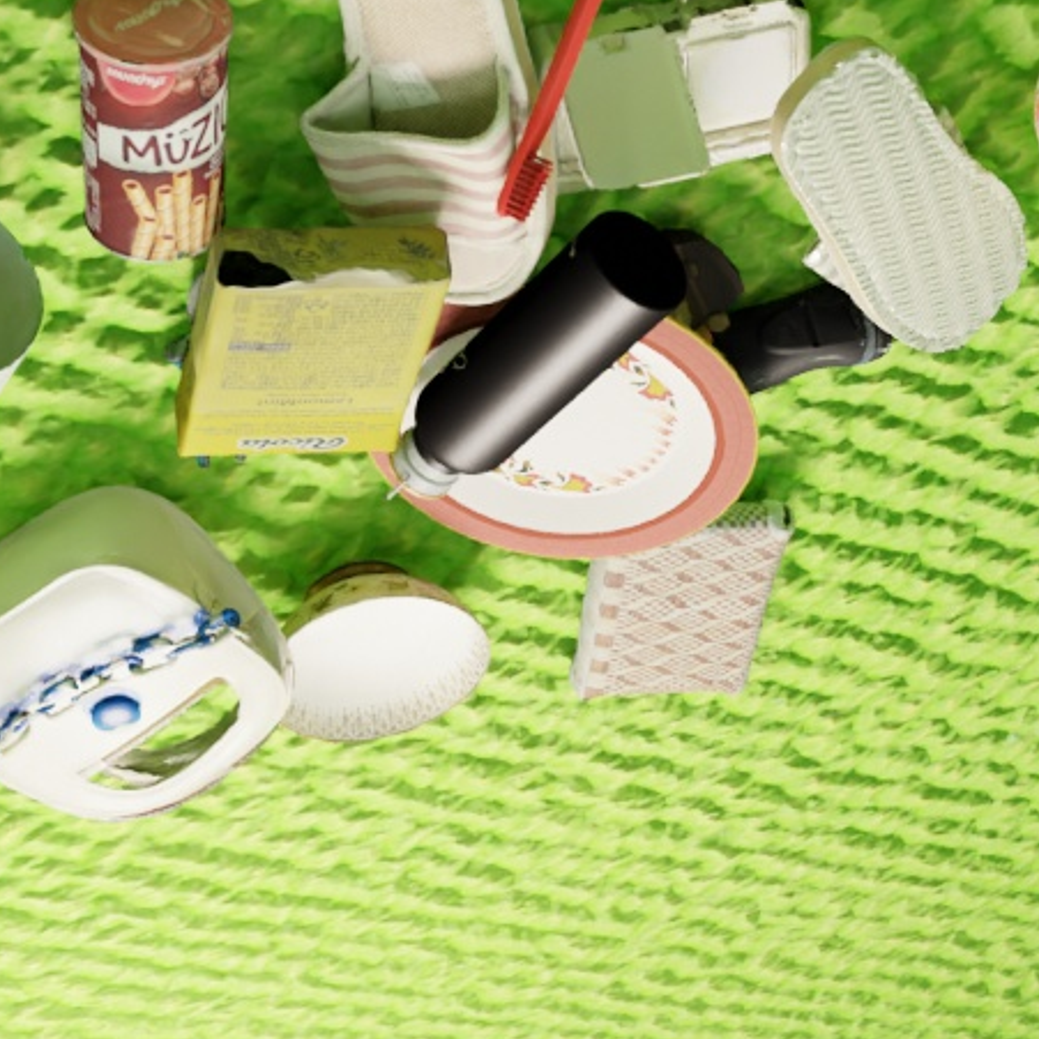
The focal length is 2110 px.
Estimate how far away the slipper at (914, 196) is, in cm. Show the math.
Opposite edges: (790, 86), (990, 319)
Physical size parallel to the image plane ≈ 16.6 cm
Size in the image = √((990 − 790)² + (319 − 86)²) = 307 px
Distance from the camera = focal length × physical size ÷ size in the image = 2110 × 16.6 ÷ 307 = 114.1 cm
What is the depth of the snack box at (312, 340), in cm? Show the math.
Opposite edges: (188, 337), (435, 337)
Physical size parallel to the image plane ≈ 12.6 cm
Size in the image = 435 − 188 = 247 px
Distance from the camera = focal length × physical size ÷ size in the image = 2110 × 12.6 ÷ 247 = 107.6 cm
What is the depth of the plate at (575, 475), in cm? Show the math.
Opposite edges: (439, 524), (718, 352)
Physical size parallel to the image plane ≈ 18.7 cm
Size in the image = √((718 − 439)² + (524 − 352)²) = 328 px
Distance from the camera = focal length × physical size ÷ size in the image = 2110 × 18.7 ÷ 328 = 120.3 cm
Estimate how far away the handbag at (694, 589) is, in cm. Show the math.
Opposite edges: (574, 693), (783, 507)
Physical size parallel to the image plane ≈ 18.4 cm
Size in the image = √((783 − 574)² + (693 − 507)²) = 280 px
Distance from the camera = focal length × physical size ÷ size in the image = 2110 × 18.4 ÷ 280 = 138.7 cm
